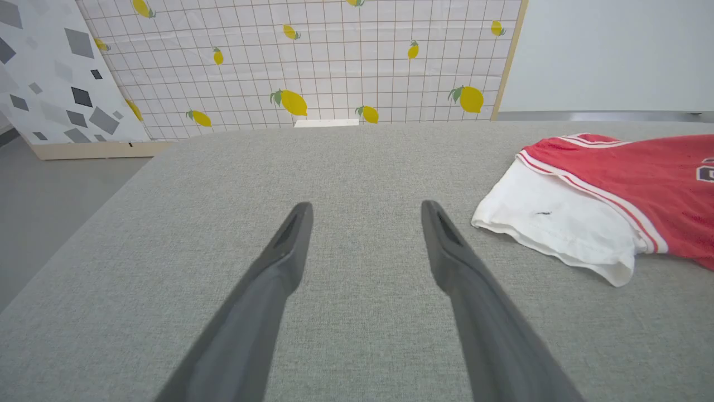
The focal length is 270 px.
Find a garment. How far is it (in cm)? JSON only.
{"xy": [598, 199], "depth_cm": 24.8}
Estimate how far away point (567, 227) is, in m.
0.230
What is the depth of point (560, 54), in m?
0.977
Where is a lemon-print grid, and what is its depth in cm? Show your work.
Position in the image: (343, 66)
Opposite edges: (111, 70), (502, 70)
Span in the image = 502 - 111 = 391 px
Actual span ≈ 124.9 cm
Distance from the camera = focal length * actual span / span in the image = 270 * 124.9 / 391 = 86.2 cm
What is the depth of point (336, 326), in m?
0.187
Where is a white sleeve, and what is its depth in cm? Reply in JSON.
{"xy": [556, 219], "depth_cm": 23.9}
